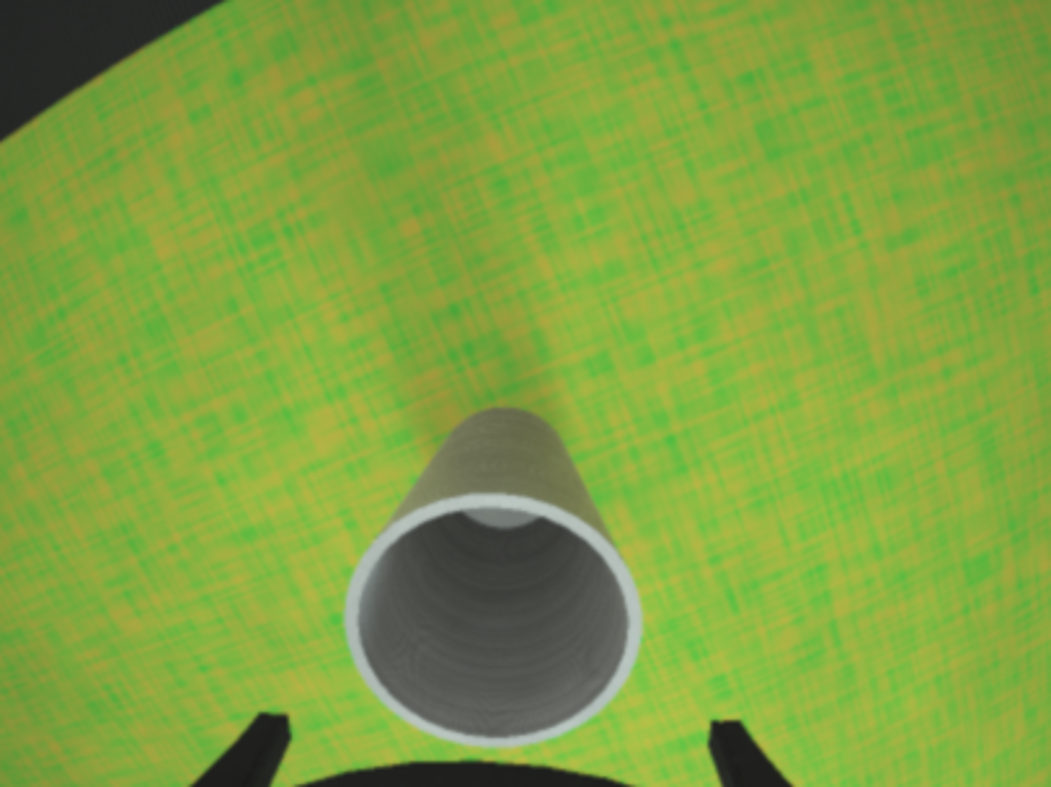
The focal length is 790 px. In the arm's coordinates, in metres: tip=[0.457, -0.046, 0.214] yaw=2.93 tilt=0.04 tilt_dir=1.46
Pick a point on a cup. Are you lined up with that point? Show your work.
Cup: pixel (494, 592)
Going straight down, the gripper lands at: (510, 465)
Error right in the picture ≈ -0.004 m
Error up in the picture ≈ -0.028 m
Picture right, in the arm's axes = (cos(yaw), sin(yaw)) = (cos(2.93), sin(2.93)) = (-0.978, 0.210)
Picture up, in the arm's axes = (-sin(yaw), cos(yaw)) = (-0.210, -0.978)
Move = error right * picture right + error up * picture up = -0.004 * (-0.978, 0.210) + (-0.028) * (-0.210, -0.978) = (0.010, 0.027) m
Target = tip + move = (0.457, -0.046) + (0.010, 0.027) = (0.467, -0.019) m
Distance to move = sqrt(0.010^2 + 0.027^2) = 0.029 m
Lined up (within 0.02 m)? 0.029 >= 0.02, so no
